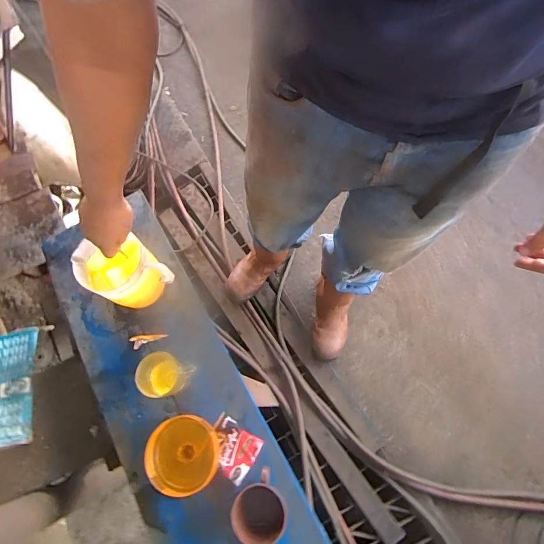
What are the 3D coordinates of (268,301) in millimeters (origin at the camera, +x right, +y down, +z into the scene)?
(-11, 105, 1282)

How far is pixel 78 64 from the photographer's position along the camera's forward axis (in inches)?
14.31

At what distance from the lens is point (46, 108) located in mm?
1362

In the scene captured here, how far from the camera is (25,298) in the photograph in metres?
1.374

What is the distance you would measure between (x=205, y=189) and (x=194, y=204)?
0.256 feet

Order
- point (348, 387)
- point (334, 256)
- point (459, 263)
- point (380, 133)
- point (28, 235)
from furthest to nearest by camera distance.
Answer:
point (459, 263) → point (348, 387) → point (28, 235) → point (334, 256) → point (380, 133)

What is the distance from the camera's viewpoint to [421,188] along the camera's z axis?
0.526m

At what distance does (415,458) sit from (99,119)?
1.164 m

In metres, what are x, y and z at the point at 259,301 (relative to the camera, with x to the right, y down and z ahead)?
(-0.044, 0.105, 1.287)

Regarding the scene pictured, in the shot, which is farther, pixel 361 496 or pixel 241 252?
pixel 241 252

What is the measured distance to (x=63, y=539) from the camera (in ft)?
3.455

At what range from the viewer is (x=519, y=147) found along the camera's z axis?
460 millimetres

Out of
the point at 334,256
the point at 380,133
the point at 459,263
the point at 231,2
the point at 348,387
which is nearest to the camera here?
the point at 380,133

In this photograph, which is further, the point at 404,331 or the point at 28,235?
the point at 404,331

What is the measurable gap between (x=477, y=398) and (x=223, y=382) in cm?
87.7

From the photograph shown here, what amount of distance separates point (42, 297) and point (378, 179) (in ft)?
4.516

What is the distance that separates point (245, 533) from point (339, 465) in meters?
0.610

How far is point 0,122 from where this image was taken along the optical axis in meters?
1.173

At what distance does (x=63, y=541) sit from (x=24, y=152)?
3.766 ft

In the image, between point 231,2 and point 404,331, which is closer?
point 404,331

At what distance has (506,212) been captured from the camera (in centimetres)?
142.3

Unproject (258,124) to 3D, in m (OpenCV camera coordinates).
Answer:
(-0.020, -0.221, 0.552)

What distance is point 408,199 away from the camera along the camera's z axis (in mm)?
568
